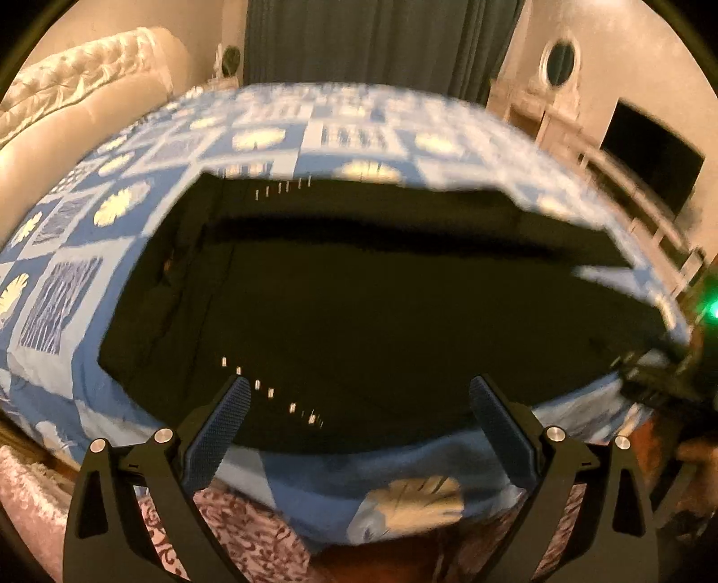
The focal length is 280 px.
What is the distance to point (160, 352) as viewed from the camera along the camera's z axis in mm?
176

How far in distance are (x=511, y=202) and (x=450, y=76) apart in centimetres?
300.1

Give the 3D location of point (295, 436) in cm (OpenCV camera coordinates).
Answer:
(-4.2, 8.9, 16.0)

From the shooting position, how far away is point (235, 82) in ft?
5.046

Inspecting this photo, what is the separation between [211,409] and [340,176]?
41.1 cm

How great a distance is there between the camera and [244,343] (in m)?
0.197

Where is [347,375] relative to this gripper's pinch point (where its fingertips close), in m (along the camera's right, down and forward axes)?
(-0.009, 0.020, 0.064)

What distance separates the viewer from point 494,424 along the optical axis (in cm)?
8.4

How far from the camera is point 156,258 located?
23.2cm

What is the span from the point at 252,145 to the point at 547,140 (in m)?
2.359

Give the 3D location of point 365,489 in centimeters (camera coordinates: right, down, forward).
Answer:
(0.4, 12.5, 15.0)

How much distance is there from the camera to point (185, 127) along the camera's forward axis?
0.629 m

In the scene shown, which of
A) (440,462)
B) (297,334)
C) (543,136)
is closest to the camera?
(440,462)

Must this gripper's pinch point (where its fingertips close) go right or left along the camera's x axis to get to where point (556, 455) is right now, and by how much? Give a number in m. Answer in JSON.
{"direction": "right", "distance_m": 0.055}

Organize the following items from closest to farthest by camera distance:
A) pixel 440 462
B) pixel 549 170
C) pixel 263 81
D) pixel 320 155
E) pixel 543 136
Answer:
pixel 440 462, pixel 320 155, pixel 549 170, pixel 543 136, pixel 263 81

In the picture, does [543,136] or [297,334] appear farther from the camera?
[543,136]

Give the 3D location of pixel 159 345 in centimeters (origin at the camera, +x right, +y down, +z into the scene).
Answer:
(-16.5, 3.8, 18.0)

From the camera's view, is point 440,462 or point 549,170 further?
point 549,170

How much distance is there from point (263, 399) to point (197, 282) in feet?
0.433

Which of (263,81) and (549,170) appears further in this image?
(263,81)

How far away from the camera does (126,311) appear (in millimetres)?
185

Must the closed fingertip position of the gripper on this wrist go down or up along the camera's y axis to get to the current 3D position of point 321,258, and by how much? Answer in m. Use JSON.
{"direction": "up", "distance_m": 0.076}

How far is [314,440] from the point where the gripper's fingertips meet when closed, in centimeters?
7.1

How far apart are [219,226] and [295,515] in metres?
0.282

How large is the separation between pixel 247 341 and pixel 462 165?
574mm

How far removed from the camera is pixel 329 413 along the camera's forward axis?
17.4cm

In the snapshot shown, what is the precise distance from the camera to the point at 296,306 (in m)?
0.227
